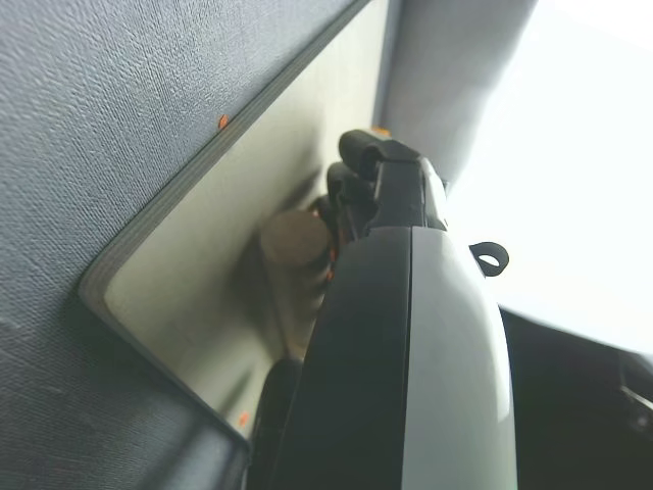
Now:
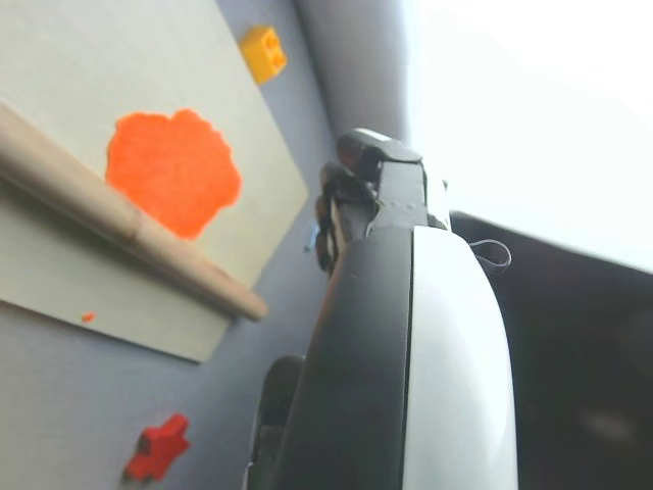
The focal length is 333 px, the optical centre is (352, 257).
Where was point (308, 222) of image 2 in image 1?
hidden
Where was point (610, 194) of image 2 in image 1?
[582, 283]
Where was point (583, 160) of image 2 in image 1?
[570, 258]
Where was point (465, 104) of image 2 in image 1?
[495, 208]
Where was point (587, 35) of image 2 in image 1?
[600, 179]
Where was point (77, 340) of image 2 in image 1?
[218, 449]
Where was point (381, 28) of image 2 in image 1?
[455, 145]
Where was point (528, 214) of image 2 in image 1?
[514, 294]
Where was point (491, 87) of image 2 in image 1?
[520, 200]
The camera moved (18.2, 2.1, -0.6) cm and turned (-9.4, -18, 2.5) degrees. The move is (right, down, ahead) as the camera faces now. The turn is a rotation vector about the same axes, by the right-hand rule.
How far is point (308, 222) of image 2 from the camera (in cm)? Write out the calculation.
In image 1: hidden, so can't triangulate
Estimated depth ~ 45.0 cm
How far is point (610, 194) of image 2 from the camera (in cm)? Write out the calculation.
In image 1: (582, 283)
Lens distortion: too large to triangulate
Estimated depth ~ 35.1 cm
